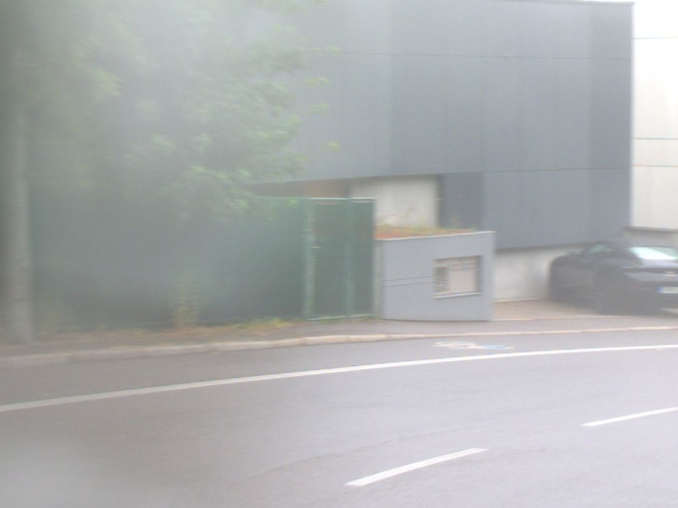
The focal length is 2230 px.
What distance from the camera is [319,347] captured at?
1100 inches

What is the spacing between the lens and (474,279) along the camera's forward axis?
113ft

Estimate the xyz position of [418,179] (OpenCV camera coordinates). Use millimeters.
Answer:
(1421, -1314, 39752)

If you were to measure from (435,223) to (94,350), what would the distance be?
1683 cm

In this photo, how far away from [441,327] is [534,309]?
7.95 m

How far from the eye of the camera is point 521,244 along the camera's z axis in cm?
4167

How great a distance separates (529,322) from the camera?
34.9 m

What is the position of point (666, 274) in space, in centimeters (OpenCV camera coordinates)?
(564, 35, 3861)

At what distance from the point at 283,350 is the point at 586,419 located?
7.47 m

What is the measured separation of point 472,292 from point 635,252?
6065mm

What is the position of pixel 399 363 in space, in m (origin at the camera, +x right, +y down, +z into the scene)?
(0.70, 1.25, 25.70)

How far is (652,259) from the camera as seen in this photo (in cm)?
3880

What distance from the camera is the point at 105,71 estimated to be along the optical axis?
2421cm

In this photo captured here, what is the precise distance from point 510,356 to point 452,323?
4.67 meters

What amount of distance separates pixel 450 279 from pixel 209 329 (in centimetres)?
627

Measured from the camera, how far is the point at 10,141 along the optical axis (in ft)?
86.0

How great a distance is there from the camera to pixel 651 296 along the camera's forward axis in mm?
38782

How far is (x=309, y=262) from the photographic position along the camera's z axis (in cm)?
3107
